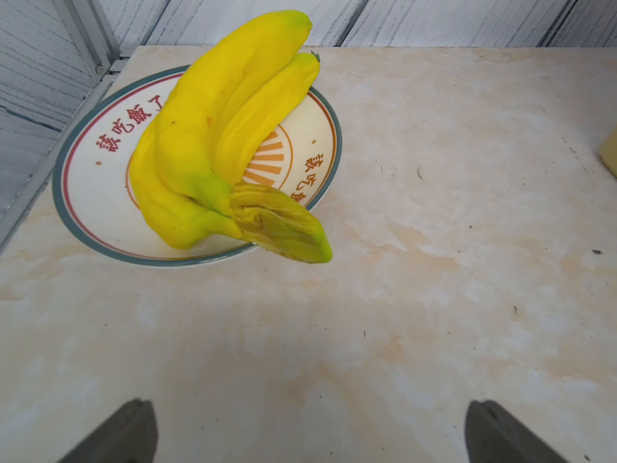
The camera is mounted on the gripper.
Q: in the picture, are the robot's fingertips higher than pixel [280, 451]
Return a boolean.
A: True
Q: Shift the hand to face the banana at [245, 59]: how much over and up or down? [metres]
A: 0.034 m left / 0.076 m up
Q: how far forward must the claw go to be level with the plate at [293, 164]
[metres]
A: 0.175 m
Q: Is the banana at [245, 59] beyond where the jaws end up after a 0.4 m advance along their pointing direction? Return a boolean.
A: False
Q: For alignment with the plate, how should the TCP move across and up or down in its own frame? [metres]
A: 0.004 m left / 0.010 m up
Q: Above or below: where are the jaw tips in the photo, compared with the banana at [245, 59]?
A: Below
